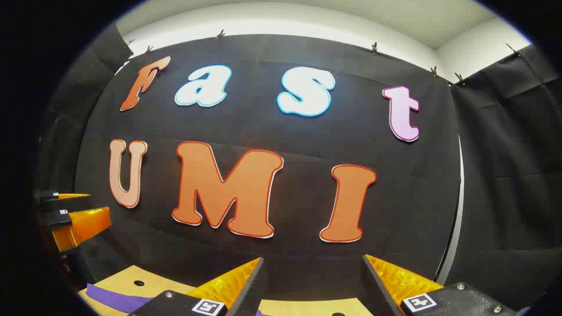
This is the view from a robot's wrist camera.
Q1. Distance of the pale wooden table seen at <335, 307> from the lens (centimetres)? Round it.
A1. ~53 cm

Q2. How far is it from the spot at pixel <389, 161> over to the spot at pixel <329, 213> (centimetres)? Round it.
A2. ~31 cm

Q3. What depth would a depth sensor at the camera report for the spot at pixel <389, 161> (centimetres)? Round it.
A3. ~59 cm

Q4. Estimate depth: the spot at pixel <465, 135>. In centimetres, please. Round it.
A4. ~60 cm

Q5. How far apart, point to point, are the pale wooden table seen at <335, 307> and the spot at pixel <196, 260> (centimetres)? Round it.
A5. ~62 cm

